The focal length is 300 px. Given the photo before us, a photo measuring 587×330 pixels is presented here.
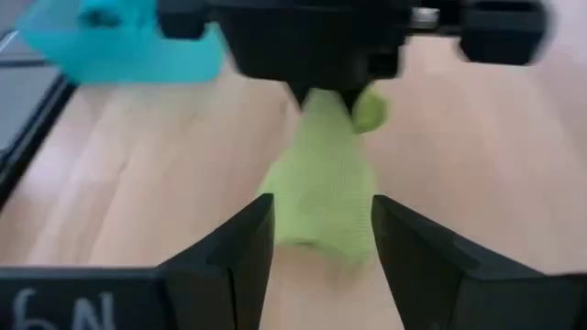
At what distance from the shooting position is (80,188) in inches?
10.07

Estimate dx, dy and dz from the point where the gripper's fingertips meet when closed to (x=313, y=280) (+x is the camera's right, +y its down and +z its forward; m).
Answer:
(0.003, 0.060, 0.095)

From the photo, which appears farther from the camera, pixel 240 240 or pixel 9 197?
pixel 9 197

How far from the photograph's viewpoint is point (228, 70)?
334mm

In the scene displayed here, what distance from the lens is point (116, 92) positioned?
1.064 ft

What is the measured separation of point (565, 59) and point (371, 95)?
282 mm

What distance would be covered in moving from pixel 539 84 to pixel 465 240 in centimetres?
32.3

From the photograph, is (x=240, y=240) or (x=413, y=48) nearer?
(x=240, y=240)

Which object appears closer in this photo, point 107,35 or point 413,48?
point 107,35

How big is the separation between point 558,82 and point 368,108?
0.246 meters

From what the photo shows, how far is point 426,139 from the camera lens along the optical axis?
0.871 ft

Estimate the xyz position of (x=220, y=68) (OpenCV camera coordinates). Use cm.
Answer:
(-8.0, -10.8, 32.6)

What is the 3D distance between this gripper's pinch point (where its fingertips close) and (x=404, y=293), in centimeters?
3.8

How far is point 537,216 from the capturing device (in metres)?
0.220

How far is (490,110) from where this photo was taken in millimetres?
281

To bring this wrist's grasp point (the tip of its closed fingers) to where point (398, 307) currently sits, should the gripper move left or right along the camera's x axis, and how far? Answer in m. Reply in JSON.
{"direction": "right", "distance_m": 0.020}

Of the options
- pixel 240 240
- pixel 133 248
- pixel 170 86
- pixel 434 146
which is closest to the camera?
pixel 240 240

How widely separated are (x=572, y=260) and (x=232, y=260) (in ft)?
0.820

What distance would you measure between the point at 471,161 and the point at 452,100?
0.074m

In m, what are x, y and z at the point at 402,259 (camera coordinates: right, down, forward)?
(0.030, 0.026, 0.081)

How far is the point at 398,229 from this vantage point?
83 mm

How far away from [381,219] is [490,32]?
98 millimetres

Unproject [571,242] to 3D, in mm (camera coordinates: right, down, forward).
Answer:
(198, 54, 208)

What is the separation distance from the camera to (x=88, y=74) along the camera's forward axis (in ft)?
1.066

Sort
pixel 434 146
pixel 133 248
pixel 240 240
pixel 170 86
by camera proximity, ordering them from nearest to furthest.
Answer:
1. pixel 240 240
2. pixel 133 248
3. pixel 434 146
4. pixel 170 86

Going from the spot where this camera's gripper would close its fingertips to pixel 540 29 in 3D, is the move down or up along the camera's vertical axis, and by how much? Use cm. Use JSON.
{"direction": "up", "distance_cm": 7.5}

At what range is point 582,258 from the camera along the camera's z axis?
202 mm
